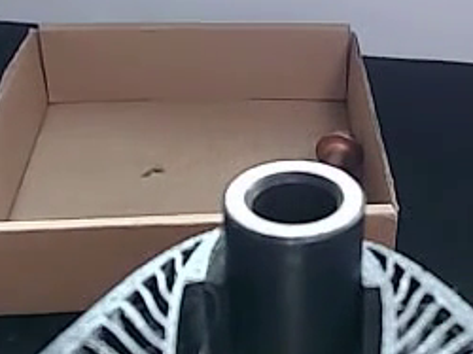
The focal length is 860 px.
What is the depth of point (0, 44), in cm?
50.0
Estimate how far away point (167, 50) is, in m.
0.419
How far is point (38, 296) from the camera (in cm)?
31.2
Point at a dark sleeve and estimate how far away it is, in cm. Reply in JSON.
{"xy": [292, 290], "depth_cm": 11.9}
